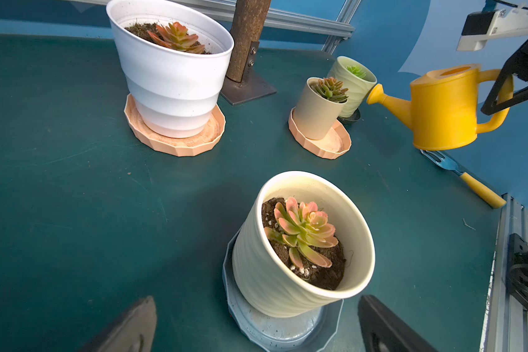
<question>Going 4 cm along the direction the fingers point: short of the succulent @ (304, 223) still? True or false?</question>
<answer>true</answer>
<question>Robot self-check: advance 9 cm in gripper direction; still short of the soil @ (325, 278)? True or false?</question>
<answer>false</answer>
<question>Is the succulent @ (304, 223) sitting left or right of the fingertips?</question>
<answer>right</answer>
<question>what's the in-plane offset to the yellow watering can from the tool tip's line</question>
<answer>right by 31.7 cm and up by 1.0 cm</answer>
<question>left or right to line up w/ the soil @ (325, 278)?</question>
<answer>right</answer>
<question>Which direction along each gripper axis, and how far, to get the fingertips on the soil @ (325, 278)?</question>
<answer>right by 5.5 cm, down by 6.2 cm and forward by 5.4 cm</answer>
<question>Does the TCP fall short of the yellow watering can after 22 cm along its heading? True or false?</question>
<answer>true</answer>
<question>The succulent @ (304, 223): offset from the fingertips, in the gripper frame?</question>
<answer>right by 3.8 cm, down by 2.6 cm and forward by 7.5 cm</answer>
